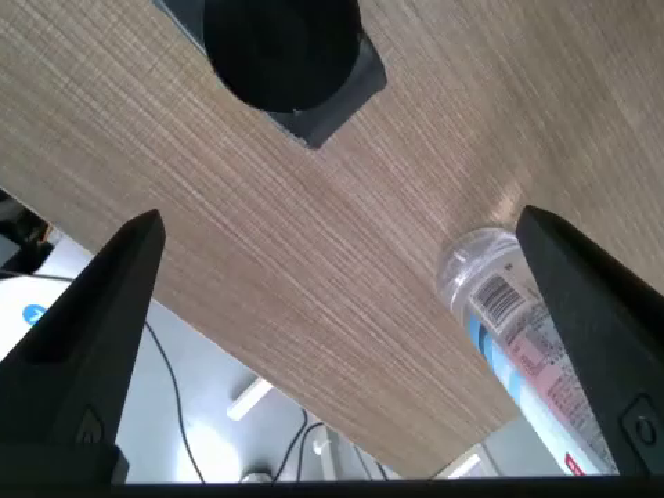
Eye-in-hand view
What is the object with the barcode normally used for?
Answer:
Holding a drink or other liquid
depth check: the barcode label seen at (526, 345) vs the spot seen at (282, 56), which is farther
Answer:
The barcode label is more distant.
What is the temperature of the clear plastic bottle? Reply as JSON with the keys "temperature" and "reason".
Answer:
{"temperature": null, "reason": "A photo can't show how warm or cold the bottle is."}
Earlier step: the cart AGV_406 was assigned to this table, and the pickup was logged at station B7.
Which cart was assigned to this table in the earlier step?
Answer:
AGV_406
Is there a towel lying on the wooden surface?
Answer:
No, there is no towel on the wooden surface.
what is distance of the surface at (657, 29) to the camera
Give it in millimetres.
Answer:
It's about 232 mm away.
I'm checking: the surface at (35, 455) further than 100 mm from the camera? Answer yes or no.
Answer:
No.
